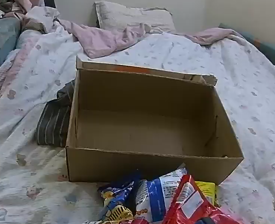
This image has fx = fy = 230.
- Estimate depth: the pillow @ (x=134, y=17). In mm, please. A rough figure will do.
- 1666 mm.
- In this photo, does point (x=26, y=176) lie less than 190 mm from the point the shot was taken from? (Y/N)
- N.
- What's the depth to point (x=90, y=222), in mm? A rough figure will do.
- 257 mm.
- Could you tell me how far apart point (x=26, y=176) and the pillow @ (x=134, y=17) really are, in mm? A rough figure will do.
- 1579 mm.
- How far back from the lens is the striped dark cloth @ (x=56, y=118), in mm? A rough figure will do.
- 440 mm.
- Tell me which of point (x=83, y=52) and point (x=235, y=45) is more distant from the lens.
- Point (x=235, y=45).
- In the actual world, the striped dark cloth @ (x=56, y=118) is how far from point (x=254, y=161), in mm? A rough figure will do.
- 446 mm.
